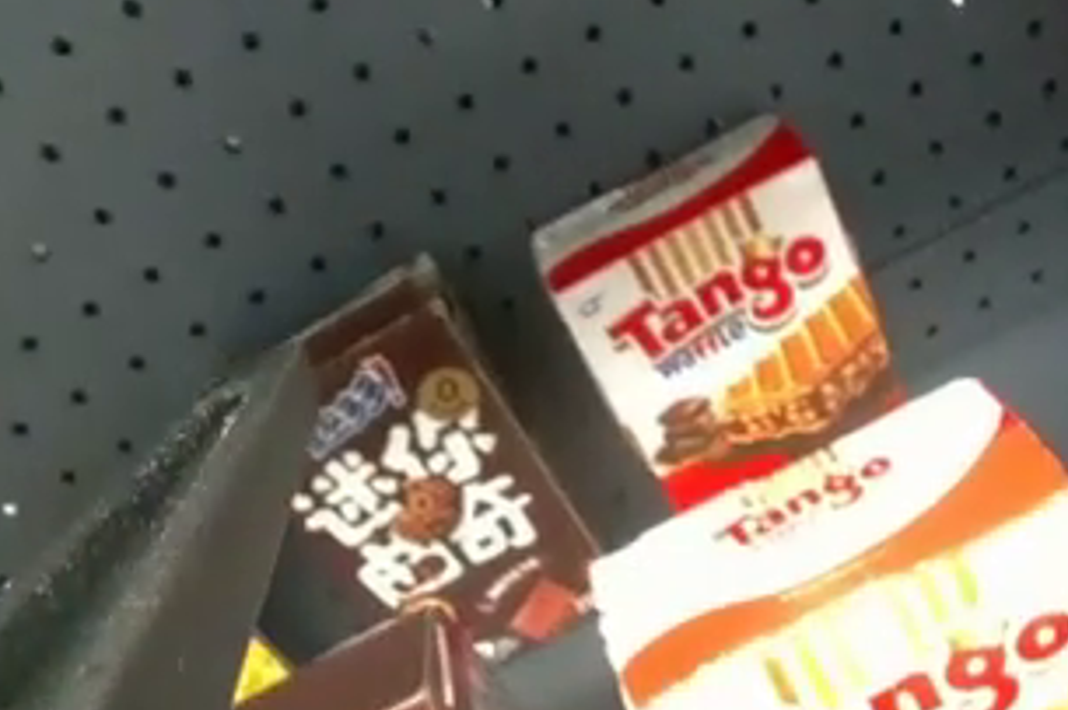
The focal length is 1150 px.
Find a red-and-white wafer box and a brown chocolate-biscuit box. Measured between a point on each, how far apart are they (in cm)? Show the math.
Red-and-white wafer box: pixel (705, 274), depth ≈ 38.2 cm
Brown chocolate-biscuit box: pixel (439, 522), depth ≈ 41.1 cm
Difference in the image plane ≈ 12.6 cm
Depth difference = 41.1 - 38.2 = 2.9 cm
Distance = √(difference in the image plane² + depth difference²) = √(12.6² + 2.9²) = 12.9 cm
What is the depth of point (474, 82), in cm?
38.1
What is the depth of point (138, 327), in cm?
39.5
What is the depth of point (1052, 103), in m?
0.437
